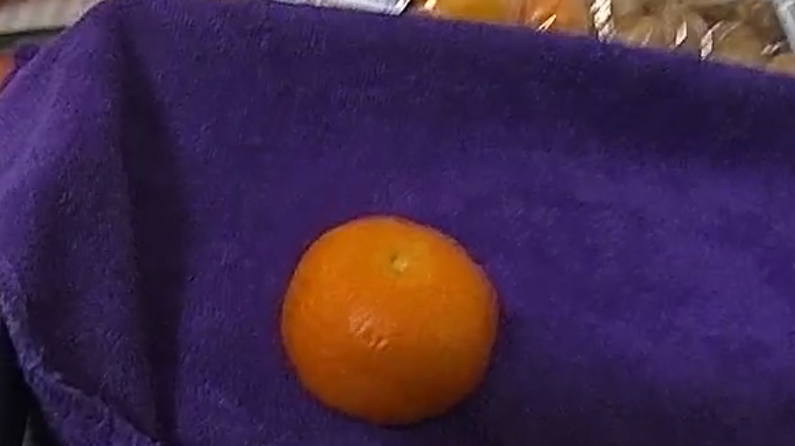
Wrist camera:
### Before I do anything, I need to know how wide the orange at 387,309 is. Answer in cm. Number only.
4.0

### Is the orange at 387,309 farther from the camera than the purple towel, or is it the other way around?
purple towel

